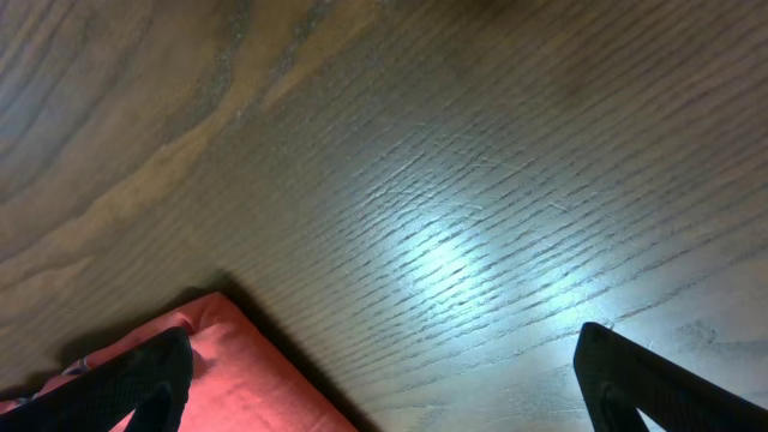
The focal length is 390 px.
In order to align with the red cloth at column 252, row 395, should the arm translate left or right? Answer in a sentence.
The side of the gripper that the red cloth is on is the left.
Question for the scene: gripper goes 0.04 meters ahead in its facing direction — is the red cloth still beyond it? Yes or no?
yes
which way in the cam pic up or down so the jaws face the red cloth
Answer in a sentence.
To point right at the red cloth, the image-frame shift for the gripper is down.
